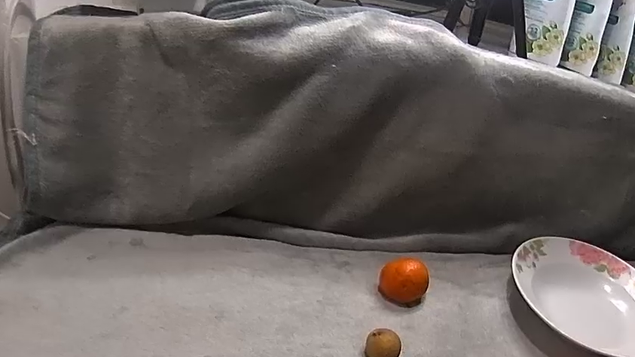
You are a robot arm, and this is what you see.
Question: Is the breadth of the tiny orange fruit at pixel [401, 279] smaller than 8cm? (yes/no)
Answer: Yes.

